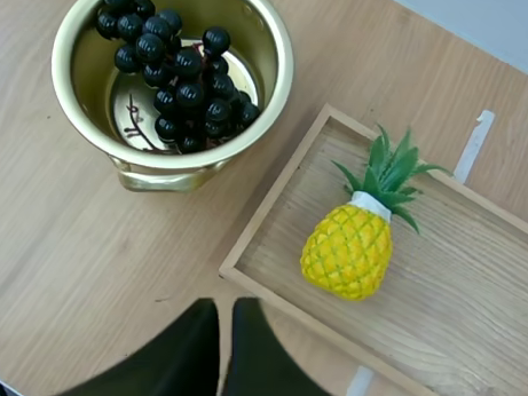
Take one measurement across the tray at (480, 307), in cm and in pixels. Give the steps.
Real size ≈ 16.0 cm
Opposite edges: (376, 371), (484, 200)
Size in pixels = sqrt((484 - 376)^2 + (371 - 200)^2) = 202 px
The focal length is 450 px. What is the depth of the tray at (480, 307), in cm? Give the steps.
Depth = focal length * real size / size in pixels = 450 * 16.0 / 202 = 35.6 cm
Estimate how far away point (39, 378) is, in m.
0.31
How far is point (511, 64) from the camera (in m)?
0.42
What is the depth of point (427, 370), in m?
0.33
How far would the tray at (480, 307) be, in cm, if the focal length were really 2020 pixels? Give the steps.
Depth = focal length * real size / size in pixels = 2020 * 16.0 / 202 = 160.0 cm
